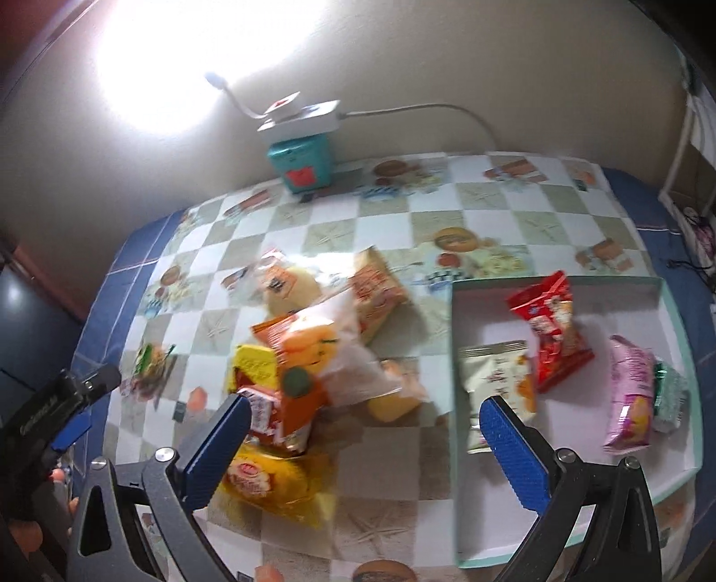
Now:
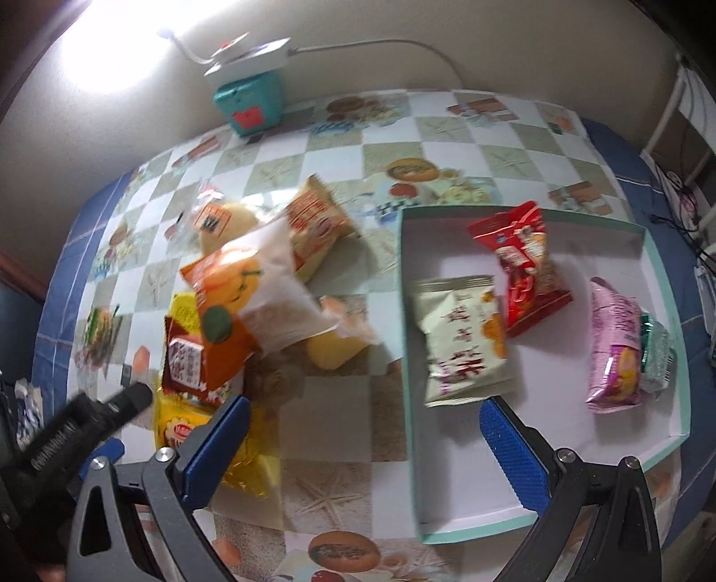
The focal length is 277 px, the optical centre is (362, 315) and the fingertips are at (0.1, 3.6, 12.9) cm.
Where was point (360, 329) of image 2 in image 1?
[415, 388]
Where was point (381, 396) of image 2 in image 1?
[429, 444]
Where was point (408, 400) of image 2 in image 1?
[454, 448]
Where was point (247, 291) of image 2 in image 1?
[325, 356]
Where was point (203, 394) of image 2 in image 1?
[268, 437]
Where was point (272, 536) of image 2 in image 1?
[319, 564]
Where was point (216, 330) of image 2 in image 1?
[296, 387]
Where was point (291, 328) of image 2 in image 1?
[360, 388]
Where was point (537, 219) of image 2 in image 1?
[565, 288]
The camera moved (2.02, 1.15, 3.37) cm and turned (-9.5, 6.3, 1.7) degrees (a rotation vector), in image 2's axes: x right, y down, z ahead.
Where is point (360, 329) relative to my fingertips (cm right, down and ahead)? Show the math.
Same point in image 1: (415, 388)
Lens distortion: too large to triangulate
Depth by eye ~ 17.8 cm
Right of the camera = (x - centre x) * depth / focal length = (360 - 362) * 17.8 / 277 = -0.1 cm
Down from the camera = (y - centre y) * depth / focal length = (329 - 315) * 17.8 / 277 = 0.9 cm
Offset = (right, down, depth) - fingertips = (-0.1, 0.9, 17.8) - (0.1, 3.6, 12.9) = (-0.2, -2.7, 4.9) cm
Between the fingers? no
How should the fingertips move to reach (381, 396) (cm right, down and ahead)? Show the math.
Same point in image 1: (429, 444)
Lens distortion: too large to triangulate
Depth by eye ~ 18.7 cm
Right of the camera ~ 1.3 cm
Down from the camera ~ 5.7 cm
Offset = (right, down, depth) - fingertips = (1.3, 5.7, 18.7) - (0.1, 3.6, 12.9) = (1.2, 2.1, 5.8) cm
Between the fingers? no
